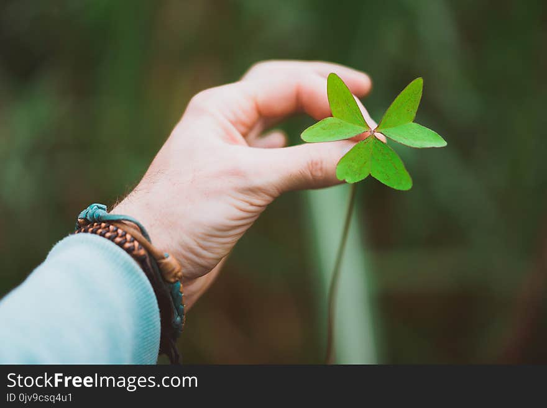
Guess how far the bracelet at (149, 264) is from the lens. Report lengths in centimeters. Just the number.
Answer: 36.0
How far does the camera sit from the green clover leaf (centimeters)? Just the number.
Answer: 35.0
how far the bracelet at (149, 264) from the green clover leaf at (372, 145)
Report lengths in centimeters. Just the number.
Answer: 13.8
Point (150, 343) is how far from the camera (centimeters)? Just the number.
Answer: 36.5
